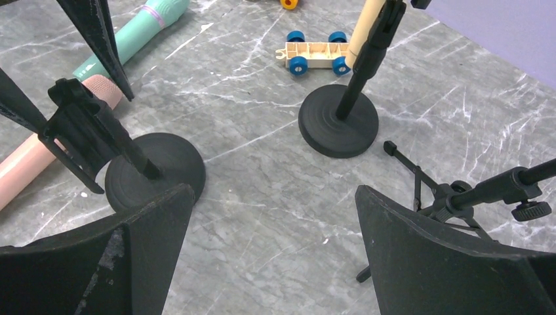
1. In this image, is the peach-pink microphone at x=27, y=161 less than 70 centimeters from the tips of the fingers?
yes
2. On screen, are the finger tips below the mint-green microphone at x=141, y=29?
yes
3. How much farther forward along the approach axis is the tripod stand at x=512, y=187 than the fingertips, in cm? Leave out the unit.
3.2
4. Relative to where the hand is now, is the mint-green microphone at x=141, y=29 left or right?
left
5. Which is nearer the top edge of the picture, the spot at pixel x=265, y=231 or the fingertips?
the fingertips
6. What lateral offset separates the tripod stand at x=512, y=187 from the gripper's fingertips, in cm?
17.1 to the right
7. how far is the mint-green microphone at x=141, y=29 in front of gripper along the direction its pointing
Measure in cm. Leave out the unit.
31.0
